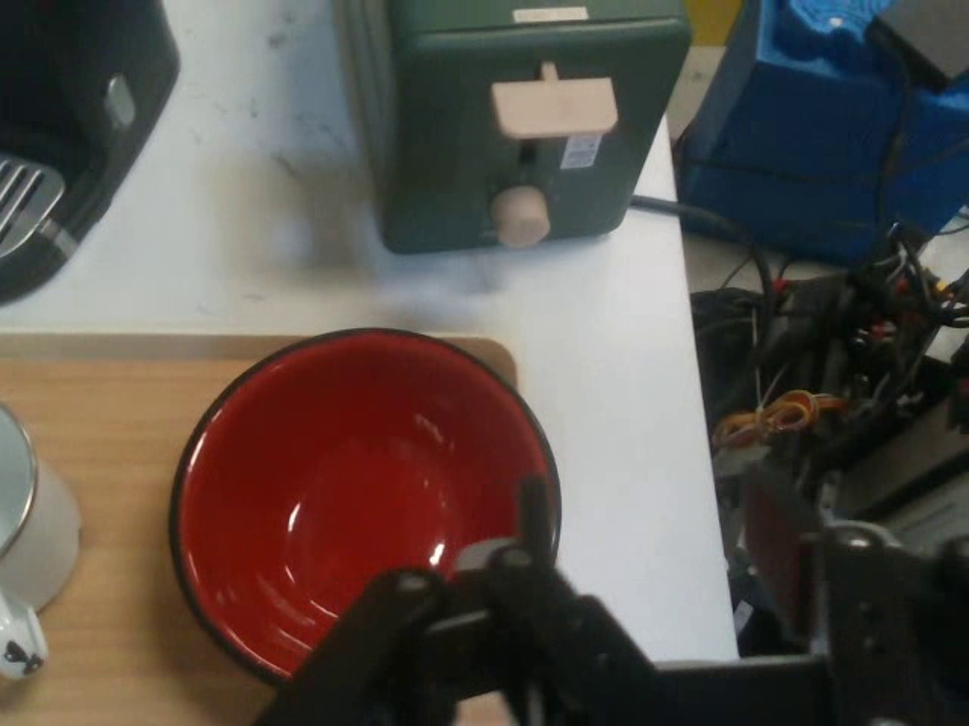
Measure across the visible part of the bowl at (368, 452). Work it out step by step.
Actual span: about 15.3 cm
Edges: (176, 565), (522, 402)
Apparent span = sqrt((522 - 176)^2 + (565 - 402)^2) = 382 px
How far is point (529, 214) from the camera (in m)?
0.445
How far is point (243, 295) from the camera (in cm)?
47.8
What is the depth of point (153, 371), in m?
0.450
